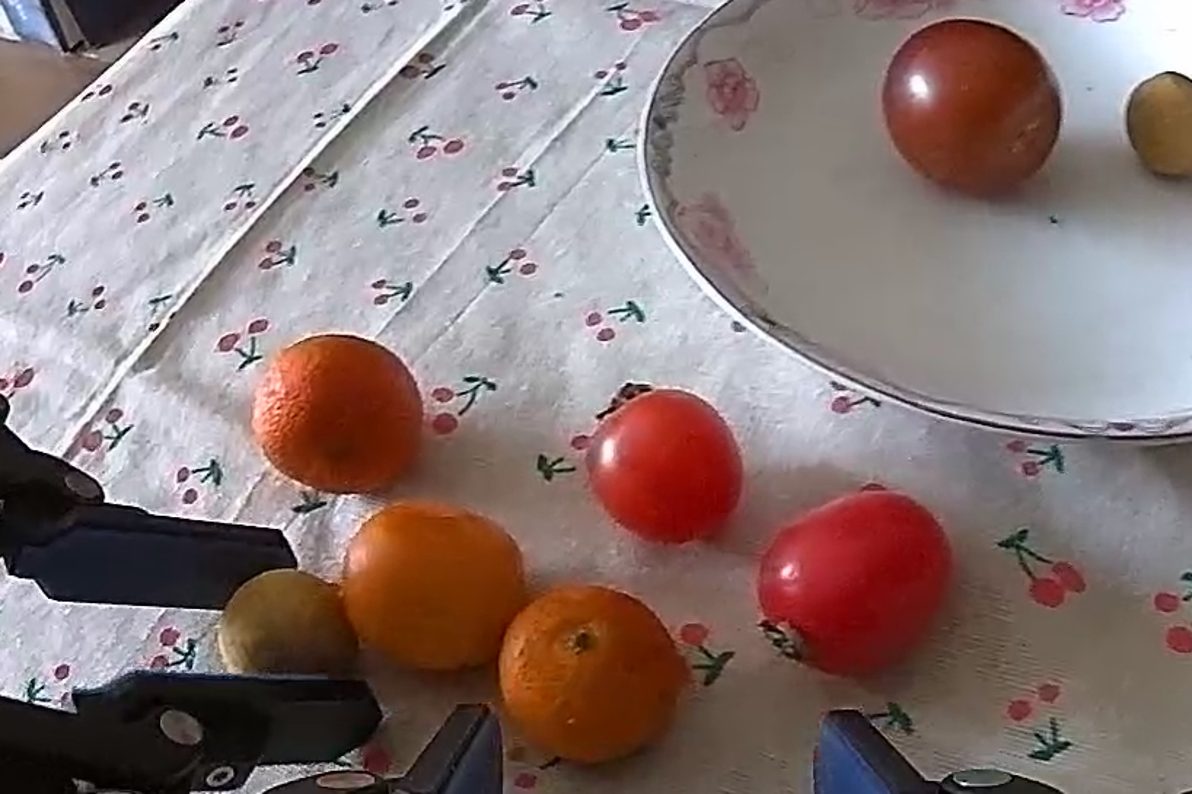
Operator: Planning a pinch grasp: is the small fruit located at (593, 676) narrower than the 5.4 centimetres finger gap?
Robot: Yes
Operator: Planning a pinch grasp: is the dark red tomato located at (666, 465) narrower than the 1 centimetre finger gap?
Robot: No
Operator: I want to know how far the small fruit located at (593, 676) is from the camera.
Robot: ~17.5 centimetres
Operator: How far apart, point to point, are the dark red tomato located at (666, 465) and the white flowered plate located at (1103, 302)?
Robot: ~10.7 centimetres
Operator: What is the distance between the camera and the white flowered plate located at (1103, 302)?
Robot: ~22.4 centimetres
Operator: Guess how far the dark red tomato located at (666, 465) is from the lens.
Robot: ~19.9 centimetres
